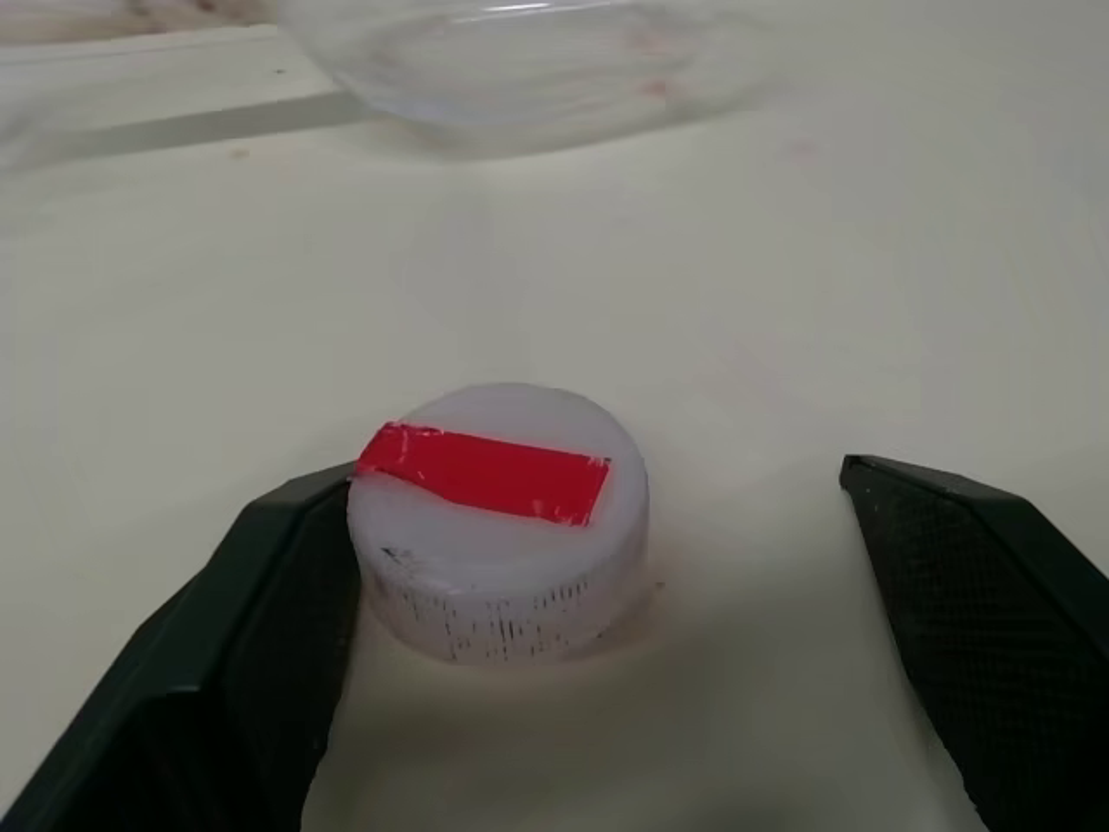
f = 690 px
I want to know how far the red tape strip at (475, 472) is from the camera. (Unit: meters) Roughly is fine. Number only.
0.08
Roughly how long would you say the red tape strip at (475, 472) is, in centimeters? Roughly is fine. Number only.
3
